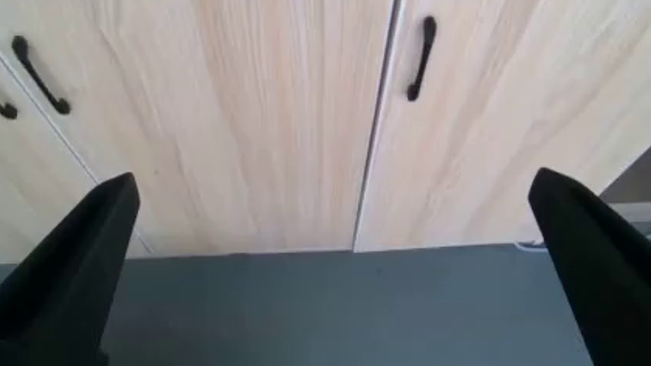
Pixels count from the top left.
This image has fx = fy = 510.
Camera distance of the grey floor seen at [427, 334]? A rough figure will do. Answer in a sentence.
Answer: The grey floor seen at [427, 334] sits about 109 centimeters away.
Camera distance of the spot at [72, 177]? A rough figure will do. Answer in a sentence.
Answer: The spot at [72, 177] sits about 81 centimeters away.
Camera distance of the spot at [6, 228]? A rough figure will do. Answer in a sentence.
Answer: The spot at [6, 228] sits about 95 centimeters away.
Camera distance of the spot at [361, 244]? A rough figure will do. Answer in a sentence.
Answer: The spot at [361, 244] sits about 114 centimeters away.
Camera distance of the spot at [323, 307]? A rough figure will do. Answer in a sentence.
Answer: The spot at [323, 307] sits about 110 centimeters away.
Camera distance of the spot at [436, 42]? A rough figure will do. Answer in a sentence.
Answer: The spot at [436, 42] sits about 62 centimeters away.
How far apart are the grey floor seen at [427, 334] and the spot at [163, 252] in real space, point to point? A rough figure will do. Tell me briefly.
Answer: Approximately 60 centimeters.
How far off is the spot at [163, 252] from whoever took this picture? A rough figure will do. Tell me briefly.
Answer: Roughly 110 centimeters from the viewpoint.
